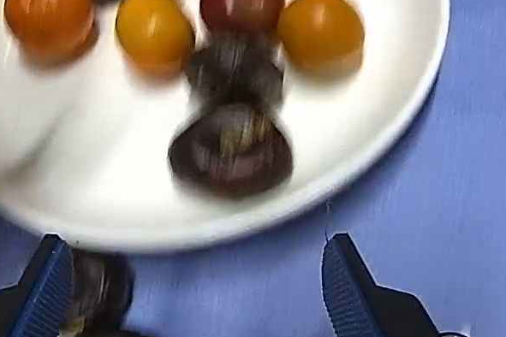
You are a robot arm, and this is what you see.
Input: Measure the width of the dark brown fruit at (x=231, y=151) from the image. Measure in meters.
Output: 0.040m
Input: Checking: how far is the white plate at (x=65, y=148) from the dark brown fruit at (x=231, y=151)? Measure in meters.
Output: 0.087m
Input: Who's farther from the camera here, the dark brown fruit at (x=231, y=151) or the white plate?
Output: the white plate
